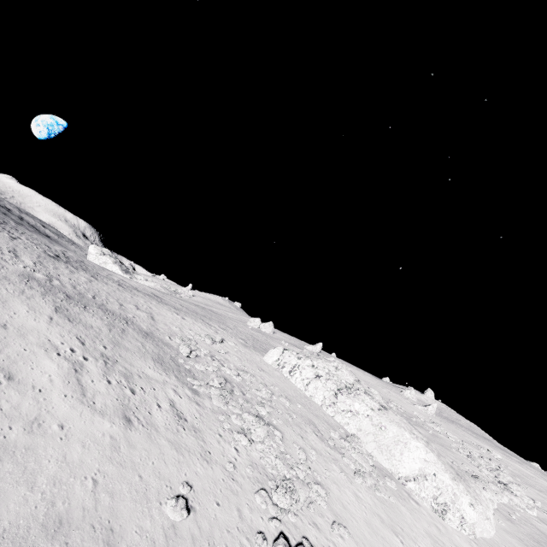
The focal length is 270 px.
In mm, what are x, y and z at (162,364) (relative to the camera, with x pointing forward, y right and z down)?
(21375, -8650, 7114)

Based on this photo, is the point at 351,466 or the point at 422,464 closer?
the point at 351,466

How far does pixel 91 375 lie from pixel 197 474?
324 inches

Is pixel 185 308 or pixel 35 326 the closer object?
pixel 35 326

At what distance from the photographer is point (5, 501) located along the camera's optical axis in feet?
28.5

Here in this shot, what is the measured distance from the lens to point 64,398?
13.4 m

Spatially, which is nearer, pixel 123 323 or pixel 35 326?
pixel 35 326

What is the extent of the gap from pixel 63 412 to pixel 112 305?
53.1 ft

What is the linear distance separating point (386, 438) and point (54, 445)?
83.7 ft

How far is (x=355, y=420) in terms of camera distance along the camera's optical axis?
89.4 feet

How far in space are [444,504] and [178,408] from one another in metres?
22.2

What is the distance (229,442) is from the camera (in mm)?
17219

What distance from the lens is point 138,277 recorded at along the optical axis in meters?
70.6

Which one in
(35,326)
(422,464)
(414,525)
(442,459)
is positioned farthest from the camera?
(442,459)

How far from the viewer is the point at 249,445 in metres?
17.6

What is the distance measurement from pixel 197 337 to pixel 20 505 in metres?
21.5

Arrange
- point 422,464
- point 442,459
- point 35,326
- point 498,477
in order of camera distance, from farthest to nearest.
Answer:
point 498,477 → point 442,459 → point 422,464 → point 35,326

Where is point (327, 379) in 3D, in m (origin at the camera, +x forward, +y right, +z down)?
(30.86, 6.12, 12.01)

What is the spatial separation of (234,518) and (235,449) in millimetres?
4117

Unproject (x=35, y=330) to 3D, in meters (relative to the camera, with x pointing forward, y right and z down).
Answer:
(16.77, -14.59, 3.48)

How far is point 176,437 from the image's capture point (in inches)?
600

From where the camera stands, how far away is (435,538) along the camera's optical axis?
1856 centimetres

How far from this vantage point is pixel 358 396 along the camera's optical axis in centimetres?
2953
